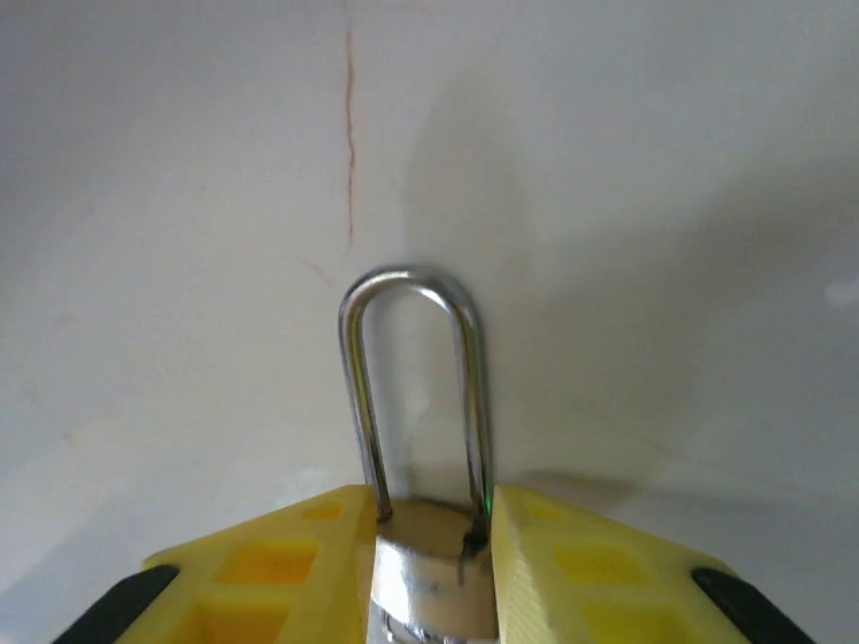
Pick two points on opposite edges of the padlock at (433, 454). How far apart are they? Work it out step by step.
Real size ~ 2.6 cm
Edge pixels: (362, 460), (488, 450)
Size in the image = sqrt((488 - 362)**2 + (460 - 450)**2) = 126 px
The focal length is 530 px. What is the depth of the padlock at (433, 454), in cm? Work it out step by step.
Distance = focal length * real size / size in the image = 530 * 2.6 / 126 = 10.9 cm
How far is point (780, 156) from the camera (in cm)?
6.5
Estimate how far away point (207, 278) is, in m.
0.106
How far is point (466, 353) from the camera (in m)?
0.091
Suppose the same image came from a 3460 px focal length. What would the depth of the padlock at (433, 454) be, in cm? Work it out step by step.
Distance = focal length * real size / size in the image = 3460 * 2.6 / 126 = 71.4 cm
